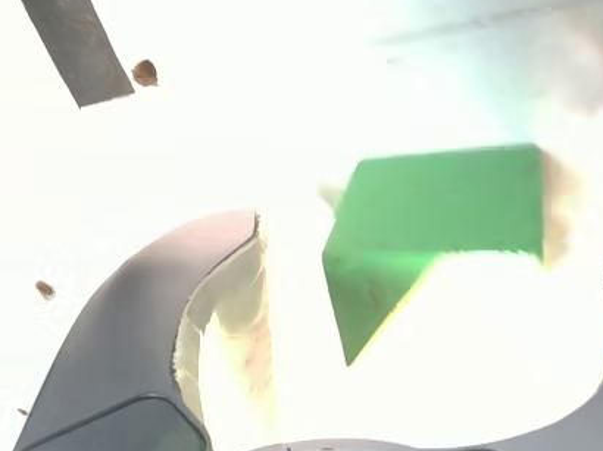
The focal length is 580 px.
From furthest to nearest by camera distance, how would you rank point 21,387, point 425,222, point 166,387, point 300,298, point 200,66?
point 21,387
point 300,298
point 200,66
point 425,222
point 166,387

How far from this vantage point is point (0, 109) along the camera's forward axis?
0.164 m

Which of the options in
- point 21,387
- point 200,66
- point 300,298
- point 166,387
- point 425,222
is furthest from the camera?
point 21,387

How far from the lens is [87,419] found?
0.224 feet

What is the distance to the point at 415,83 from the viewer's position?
0.129 meters

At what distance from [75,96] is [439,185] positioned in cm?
9.9

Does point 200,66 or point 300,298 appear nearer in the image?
point 200,66

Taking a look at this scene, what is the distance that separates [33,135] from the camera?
0.547 feet

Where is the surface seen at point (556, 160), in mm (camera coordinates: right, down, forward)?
(55, -14, 129)

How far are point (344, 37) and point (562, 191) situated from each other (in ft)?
0.195

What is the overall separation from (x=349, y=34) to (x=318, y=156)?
3.1cm

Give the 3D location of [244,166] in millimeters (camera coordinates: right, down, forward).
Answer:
(-15, -15, 153)

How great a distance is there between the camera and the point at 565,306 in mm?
150

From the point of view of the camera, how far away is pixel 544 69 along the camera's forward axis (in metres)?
0.120

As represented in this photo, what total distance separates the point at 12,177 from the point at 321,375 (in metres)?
0.120

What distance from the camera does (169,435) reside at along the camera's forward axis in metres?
0.065

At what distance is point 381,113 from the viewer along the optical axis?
134 millimetres

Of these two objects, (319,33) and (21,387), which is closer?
(319,33)

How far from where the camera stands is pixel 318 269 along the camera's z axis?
6.52 inches

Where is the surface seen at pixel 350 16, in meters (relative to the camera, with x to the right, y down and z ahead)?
(0.010, -0.044, 0.125)

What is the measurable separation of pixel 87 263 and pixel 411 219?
0.123m

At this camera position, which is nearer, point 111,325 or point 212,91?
point 111,325

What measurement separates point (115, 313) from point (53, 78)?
0.314 ft
